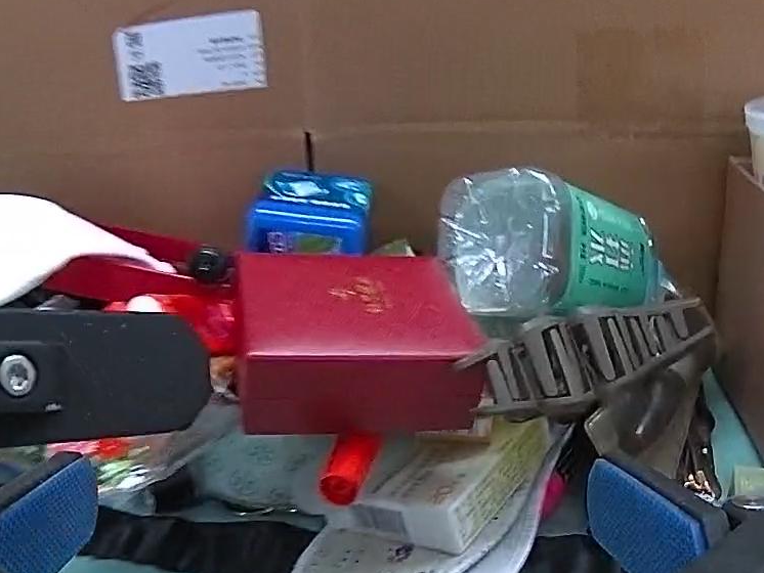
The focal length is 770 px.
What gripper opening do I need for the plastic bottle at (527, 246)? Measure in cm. 5.5 centimeters
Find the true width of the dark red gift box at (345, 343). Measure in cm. 8.0 centimeters
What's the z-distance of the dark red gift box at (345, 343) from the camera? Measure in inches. 9.7 inches
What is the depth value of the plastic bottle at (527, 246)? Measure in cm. 27.8 centimeters
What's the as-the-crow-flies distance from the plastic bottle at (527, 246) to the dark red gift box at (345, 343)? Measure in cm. 8.1 centimeters
